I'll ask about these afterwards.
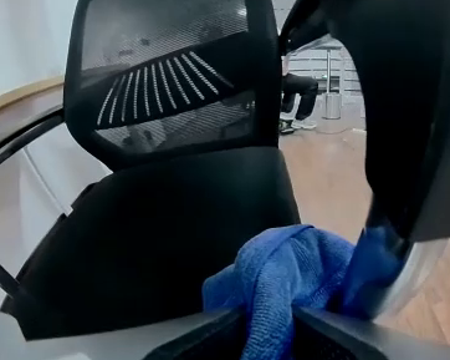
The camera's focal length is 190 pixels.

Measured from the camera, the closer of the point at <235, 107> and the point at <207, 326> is the point at <207, 326>.
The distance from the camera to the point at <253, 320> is 7.5 cm.
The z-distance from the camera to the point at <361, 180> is 94.6 cm.
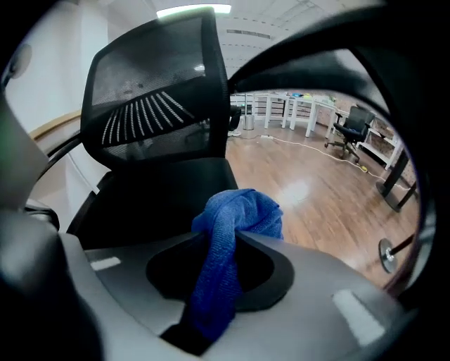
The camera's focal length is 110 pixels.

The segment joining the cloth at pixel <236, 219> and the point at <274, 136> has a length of 206.4 cm.
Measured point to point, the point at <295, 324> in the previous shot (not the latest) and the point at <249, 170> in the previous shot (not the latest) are 29.1 cm apart.
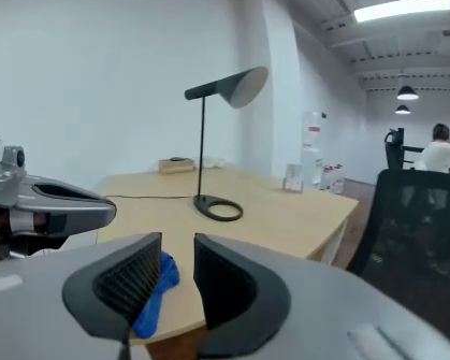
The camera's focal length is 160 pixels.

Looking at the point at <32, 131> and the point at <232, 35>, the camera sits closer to the point at <32, 131>.
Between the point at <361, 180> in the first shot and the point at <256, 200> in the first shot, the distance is 101.8 cm.
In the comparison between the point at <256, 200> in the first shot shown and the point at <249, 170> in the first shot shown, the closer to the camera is the point at <256, 200> in the first shot shown.
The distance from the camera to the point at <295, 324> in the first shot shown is 7.0 cm.
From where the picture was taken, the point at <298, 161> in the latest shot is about 174.3 cm away.
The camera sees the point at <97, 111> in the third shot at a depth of 77.7 cm.
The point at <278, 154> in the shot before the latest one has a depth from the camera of 127.2 cm.
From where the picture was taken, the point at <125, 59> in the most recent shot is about 78.3 cm away.
